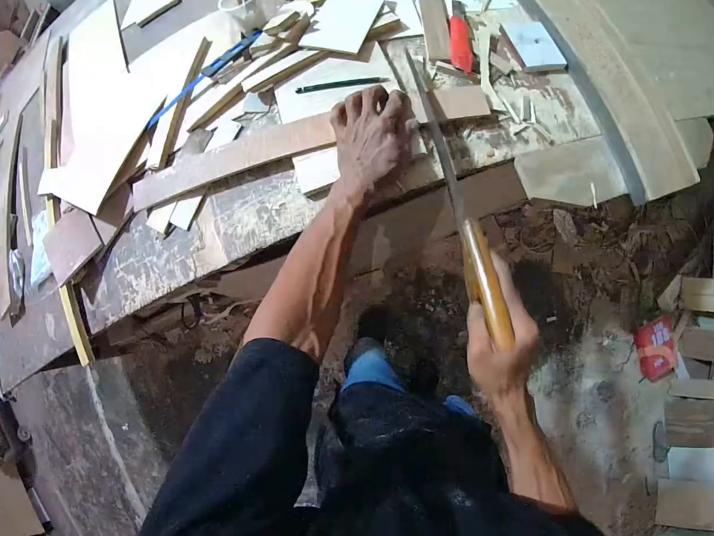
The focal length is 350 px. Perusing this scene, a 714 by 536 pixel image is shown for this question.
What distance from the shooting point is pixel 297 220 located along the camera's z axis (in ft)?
1.564

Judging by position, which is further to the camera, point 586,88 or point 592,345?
point 592,345

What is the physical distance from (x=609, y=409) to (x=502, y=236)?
935mm

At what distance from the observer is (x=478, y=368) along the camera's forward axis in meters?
0.319

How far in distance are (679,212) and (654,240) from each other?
0.809 feet

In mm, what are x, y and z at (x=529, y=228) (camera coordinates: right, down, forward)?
(676, -165, 1272)

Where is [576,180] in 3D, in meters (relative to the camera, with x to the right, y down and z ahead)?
(0.316, -0.136, 0.434)

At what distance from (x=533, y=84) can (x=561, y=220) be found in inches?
38.39

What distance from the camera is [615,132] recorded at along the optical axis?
40.5 cm

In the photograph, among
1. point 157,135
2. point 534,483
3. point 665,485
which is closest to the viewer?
point 534,483

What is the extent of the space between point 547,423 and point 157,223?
1.524 metres

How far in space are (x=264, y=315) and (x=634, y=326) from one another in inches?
63.08

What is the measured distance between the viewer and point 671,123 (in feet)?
1.282

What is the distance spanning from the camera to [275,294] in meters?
0.309

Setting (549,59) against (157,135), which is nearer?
(549,59)

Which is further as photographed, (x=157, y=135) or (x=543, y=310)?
(x=543, y=310)

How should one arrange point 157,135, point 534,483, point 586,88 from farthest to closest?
point 157,135 → point 586,88 → point 534,483

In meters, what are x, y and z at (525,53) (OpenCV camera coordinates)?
(0.257, -0.355, 0.447)

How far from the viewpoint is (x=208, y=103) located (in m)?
0.504

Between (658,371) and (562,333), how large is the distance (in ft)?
1.911

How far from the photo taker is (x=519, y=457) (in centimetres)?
30.8

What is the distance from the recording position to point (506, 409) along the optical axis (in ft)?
1.028

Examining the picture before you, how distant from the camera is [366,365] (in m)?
0.754
